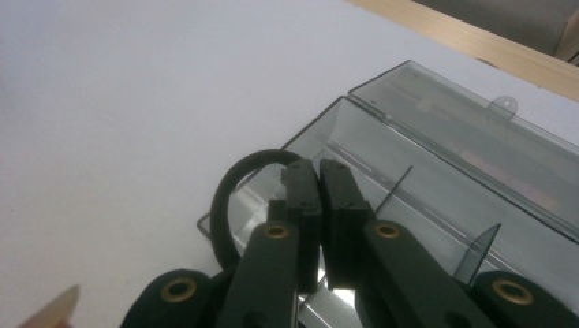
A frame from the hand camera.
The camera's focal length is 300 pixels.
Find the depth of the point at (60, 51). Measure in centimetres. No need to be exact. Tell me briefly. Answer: Measured from the camera, the point at (60, 51) is 27 centimetres away.
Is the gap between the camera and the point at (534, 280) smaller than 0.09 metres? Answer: no
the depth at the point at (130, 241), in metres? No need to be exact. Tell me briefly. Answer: Measured from the camera, the point at (130, 241) is 0.18 metres away.
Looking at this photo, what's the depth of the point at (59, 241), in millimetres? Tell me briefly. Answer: The point at (59, 241) appears at a camera distance of 180 millimetres.
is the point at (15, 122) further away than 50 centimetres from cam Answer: no
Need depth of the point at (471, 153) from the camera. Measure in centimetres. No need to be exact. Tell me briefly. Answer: Relative to the camera, the point at (471, 153) sits at a depth of 23 centimetres.
